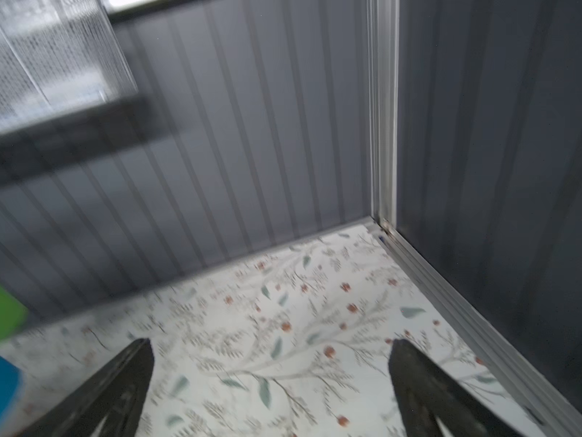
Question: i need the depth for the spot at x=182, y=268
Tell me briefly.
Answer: Around 21.7 inches.

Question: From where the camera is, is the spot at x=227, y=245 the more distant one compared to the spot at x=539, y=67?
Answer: Yep

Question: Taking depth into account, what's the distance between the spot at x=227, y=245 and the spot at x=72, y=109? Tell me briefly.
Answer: Just about 14.1 inches.

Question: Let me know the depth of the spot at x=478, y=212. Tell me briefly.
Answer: Estimated at 13.6 inches.

